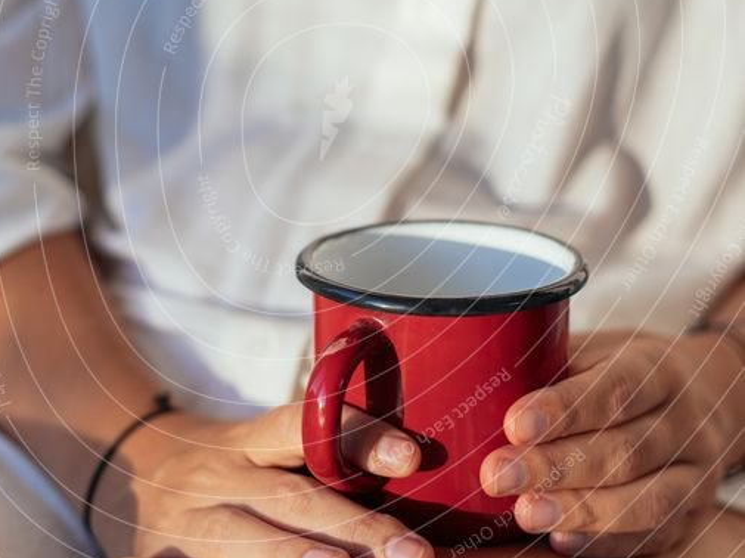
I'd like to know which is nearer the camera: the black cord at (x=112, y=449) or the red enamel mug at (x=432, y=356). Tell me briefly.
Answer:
Looks like the red enamel mug.
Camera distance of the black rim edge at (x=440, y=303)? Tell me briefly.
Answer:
Roughly 52.6 cm.
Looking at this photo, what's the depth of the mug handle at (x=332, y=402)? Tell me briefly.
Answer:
Its depth is about 52.5 cm.
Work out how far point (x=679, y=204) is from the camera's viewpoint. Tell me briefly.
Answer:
74.8 cm or so.
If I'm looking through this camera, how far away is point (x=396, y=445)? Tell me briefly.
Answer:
It's 53.8 cm away.
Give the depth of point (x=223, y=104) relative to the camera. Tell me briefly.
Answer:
The depth is 74.2 cm.
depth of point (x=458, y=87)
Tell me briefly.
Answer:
Estimated at 74.3 cm.
